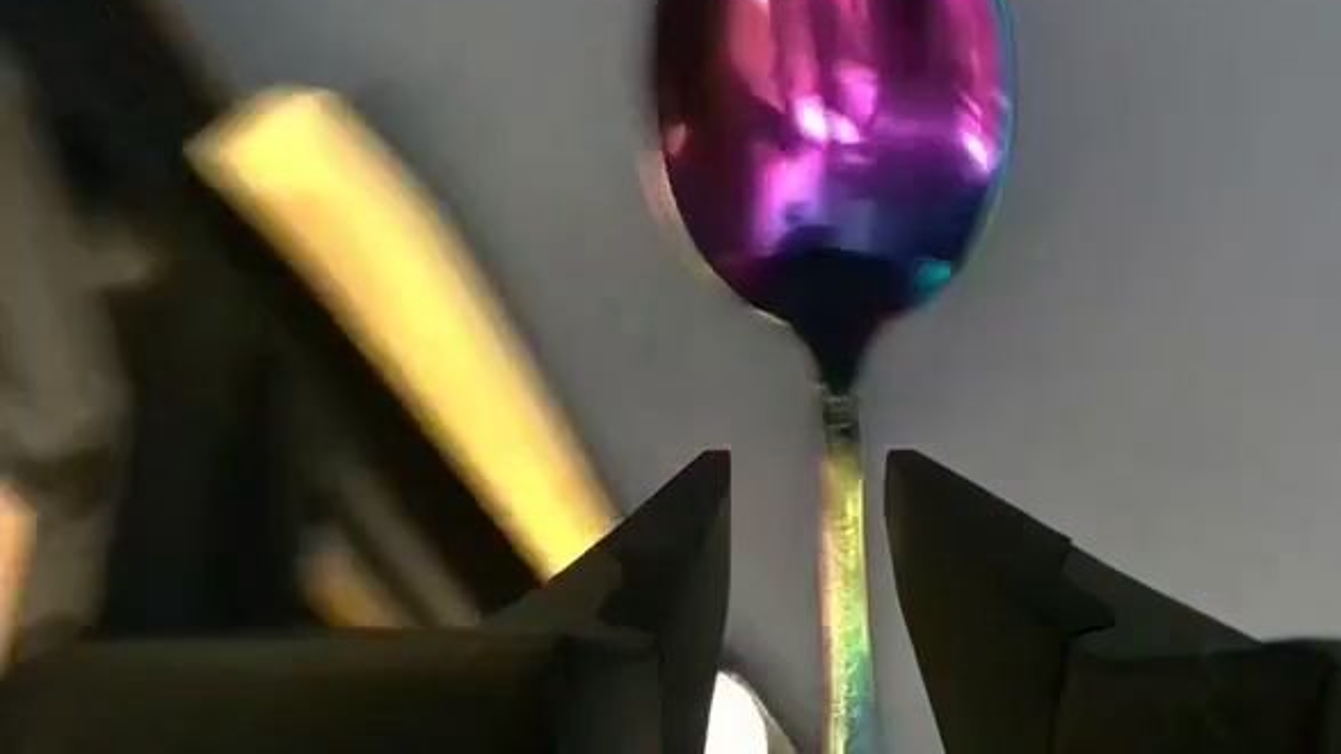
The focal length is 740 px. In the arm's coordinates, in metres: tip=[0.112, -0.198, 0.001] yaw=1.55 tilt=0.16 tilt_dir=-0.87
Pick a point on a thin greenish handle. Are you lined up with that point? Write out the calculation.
Thin greenish handle: pixel (844, 538)
Spot straight below the gripper: (810, 415)
Error right in the picture ≈ 0.007 m
Error up in the picture ≈ -0.026 m
Picture right, in the arm's axes = (cos(yaw), sin(yaw)) = (cos(1.55), sin(1.55)) = (0.021, 1.000)
Picture up, in the arm's axes = (-sin(yaw), cos(yaw)) = (-1.000, 0.021)
Move = error right × picture right + error up × picture up = 0.007 × (0.021, 1.000) + (-0.026) × (-1.000, 0.021) = (0.026, 0.006) m
Goal = tip + move = (0.112, -0.198) + (0.026, 0.006) = (0.138, -0.192) m
Length of the move = √(0.026² + 0.006²) = 0.027 m
Lined up (within 0.02 m)? 0.027 ≥ 0.02, so no
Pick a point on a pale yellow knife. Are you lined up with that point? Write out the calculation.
Pale yellow knife: pixel (391, 323)
Spot straight below the gripper: (810, 415)
Error right in the picture ≈ -0.070 m
Error up in the picture ≈ 0.016 m
Picture right, in the arm's axes = (cos(yaw), sin(yaw)) = (cos(1.55), sin(1.55)) = (0.021, 1.000)
Picture up, in the arm's axes = (-sin(yaw), cos(yaw)) = (-1.000, 0.021)
Move = error right × picture right + error up × picture up = -0.070 × (0.021, 1.000) + 0.016 × (-1.000, 0.021) = (-0.017, -0.070) m
Goal = tip + move = (0.112, -0.198) + (-0.017, -0.070) = (0.095, -0.268) m
Length of the move = √((-0.017)² + (-0.070)²) = 0.072 m
Lined up (within 0.02 m)? 0.072 ≥ 0.02, so no
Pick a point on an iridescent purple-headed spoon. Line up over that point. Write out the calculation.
Iridescent purple-headed spoon: pixel (834, 126)
Spot straight below the gripper: (810, 415)
Error right in the picture ≈ 0.002 m
Error up in the picture ≈ 0.049 m
Picture right, in the arm's axes = (cos(yaw), sin(yaw)) = (cos(1.55), sin(1.55)) = (0.021, 1.000)
Picture up, in the arm's axes = (-sin(yaw), cos(yaw)) = (-1.000, 0.021)
Move = error right × picture right + error up × picture up = 0.002 × (0.021, 1.000) + 0.049 × (-1.000, 0.021) = (-0.049, 0.003) m
Goal = tip + move = (0.112, -0.198) + (-0.049, 0.003) = (0.063, -0.195) m
Length of the move = √((-0.049)² + 0.003²) = 0.049 m
Already lined up (within 0.02 m)? 0.049 ≥ 0.02, so no
